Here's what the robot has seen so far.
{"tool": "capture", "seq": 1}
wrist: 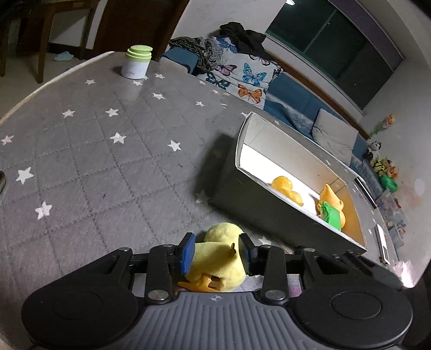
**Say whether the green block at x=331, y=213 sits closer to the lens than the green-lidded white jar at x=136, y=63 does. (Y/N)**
Y

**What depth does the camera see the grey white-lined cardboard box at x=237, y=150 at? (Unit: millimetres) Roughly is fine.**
Its depth is about 239 millimetres.

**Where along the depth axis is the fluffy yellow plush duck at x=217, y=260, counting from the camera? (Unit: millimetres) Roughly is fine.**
Close to 161 millimetres.

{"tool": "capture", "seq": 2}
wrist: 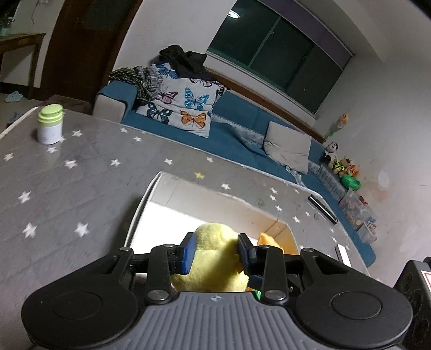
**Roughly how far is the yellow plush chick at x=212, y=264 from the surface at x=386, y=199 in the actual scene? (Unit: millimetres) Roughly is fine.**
~2385 millimetres

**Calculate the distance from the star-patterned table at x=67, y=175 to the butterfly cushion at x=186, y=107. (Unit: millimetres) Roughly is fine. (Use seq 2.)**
That's roughly 1333 millimetres.

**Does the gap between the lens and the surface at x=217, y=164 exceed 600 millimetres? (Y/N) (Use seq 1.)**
N

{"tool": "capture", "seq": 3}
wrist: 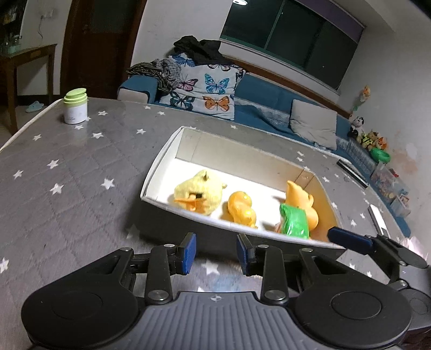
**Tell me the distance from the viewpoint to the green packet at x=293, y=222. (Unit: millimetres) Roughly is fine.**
264 millimetres, roughly.

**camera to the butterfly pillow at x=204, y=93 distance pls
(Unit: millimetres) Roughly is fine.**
Around 1462 millimetres.

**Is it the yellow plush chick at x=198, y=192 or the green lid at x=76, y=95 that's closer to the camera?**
Going with the yellow plush chick.

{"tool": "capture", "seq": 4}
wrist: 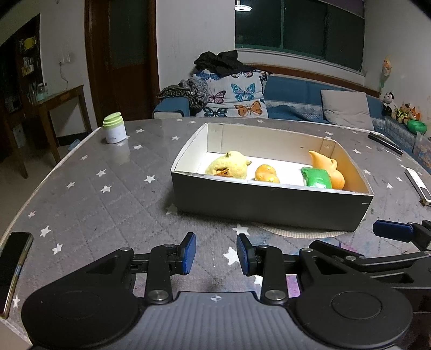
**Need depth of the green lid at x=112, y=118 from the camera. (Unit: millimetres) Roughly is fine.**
The camera is 465 millimetres from the green lid at x=112, y=118.

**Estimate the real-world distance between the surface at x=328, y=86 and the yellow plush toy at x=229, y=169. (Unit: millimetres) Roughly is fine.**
About 2129 millimetres, straight-line.

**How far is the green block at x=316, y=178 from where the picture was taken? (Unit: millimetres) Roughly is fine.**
I'd estimate 269 millimetres.

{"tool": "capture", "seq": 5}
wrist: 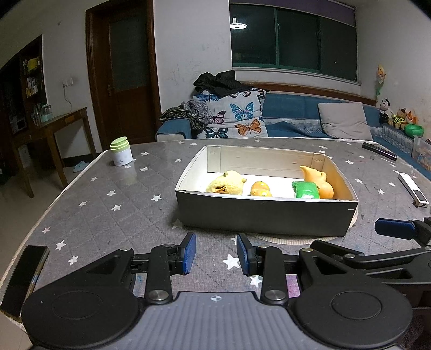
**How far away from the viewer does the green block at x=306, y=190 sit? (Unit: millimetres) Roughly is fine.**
Its depth is about 305 millimetres.

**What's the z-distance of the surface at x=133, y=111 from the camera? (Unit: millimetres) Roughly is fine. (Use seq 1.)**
I'd say 309 millimetres.

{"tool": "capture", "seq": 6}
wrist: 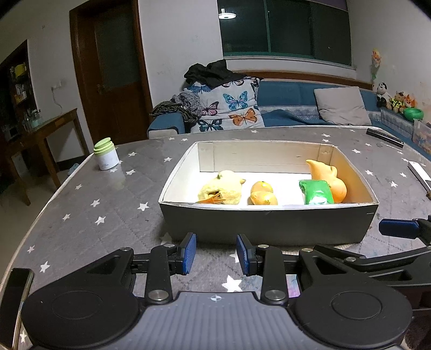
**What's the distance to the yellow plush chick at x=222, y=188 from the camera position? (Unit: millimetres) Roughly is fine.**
That's 281 millimetres.

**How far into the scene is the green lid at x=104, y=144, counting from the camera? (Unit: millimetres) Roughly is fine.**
466 millimetres.

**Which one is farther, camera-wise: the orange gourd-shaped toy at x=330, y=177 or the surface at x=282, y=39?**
The surface at x=282, y=39 sits farther back.

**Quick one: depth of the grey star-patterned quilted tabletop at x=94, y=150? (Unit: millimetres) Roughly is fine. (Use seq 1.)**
Maybe 226 millimetres.

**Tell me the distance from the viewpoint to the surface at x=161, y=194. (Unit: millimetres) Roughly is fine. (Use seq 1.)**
Somewhere near 237 millimetres.

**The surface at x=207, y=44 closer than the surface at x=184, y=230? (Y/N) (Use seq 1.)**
N

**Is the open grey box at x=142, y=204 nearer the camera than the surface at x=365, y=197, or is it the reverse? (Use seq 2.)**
That's the open grey box at x=142, y=204.

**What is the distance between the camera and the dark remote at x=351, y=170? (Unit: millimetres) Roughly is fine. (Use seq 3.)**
656 millimetres.

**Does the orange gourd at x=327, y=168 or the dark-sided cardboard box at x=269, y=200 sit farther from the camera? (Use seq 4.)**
The orange gourd is farther.

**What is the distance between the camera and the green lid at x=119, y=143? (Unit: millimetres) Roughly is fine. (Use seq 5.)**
Approximately 528 millimetres.

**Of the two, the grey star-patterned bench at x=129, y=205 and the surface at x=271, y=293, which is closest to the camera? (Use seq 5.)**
That would be the surface at x=271, y=293.

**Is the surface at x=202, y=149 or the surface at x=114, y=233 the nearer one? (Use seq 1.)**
The surface at x=114, y=233 is in front.

